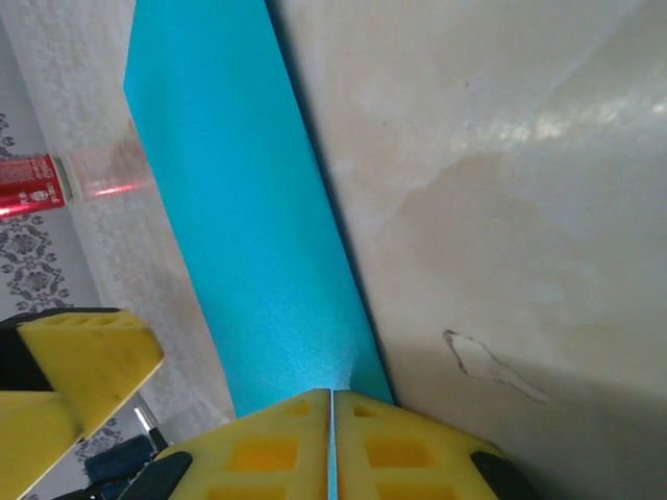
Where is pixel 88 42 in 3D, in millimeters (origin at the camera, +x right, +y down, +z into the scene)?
(-121, -105, 199)

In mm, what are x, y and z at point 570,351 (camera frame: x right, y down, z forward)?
(29, 12, 50)

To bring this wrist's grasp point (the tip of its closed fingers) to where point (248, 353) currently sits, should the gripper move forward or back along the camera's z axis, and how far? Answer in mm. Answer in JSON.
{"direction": "forward", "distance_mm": 47}

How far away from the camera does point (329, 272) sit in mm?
85

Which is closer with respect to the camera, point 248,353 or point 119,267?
point 248,353

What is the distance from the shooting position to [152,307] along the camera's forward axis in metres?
0.279

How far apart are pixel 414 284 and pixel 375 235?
11 mm

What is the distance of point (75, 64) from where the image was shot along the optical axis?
23.9cm

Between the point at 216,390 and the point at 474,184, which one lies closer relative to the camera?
the point at 474,184

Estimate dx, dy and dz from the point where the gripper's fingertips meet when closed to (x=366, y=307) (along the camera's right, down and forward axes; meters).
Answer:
(0.006, -0.025, -0.013)

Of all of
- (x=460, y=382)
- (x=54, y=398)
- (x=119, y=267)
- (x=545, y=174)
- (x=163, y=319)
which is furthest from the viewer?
(x=119, y=267)

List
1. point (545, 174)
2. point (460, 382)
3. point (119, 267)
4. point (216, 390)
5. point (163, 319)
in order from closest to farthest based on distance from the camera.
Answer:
point (545, 174)
point (460, 382)
point (216, 390)
point (163, 319)
point (119, 267)

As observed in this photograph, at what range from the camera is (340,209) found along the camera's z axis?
7.8cm

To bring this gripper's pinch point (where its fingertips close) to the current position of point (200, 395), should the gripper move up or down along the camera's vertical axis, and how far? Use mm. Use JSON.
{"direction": "down", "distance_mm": 46}

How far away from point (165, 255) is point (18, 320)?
68mm

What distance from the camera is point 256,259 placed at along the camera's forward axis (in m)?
0.112

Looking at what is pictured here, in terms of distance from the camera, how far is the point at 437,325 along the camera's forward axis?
67 millimetres

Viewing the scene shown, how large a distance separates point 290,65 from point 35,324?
0.172m

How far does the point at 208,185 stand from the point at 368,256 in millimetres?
68

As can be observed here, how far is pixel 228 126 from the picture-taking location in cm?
10.1

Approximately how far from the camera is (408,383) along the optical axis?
3.05 inches

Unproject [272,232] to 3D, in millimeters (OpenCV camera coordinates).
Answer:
(-15, -5, 99)

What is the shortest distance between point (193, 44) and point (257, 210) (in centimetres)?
4.5

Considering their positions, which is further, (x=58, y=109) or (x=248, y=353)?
(x=58, y=109)

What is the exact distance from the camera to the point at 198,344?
0.201 metres

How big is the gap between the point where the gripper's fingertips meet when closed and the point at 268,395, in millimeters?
50

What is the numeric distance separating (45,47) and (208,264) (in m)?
0.298
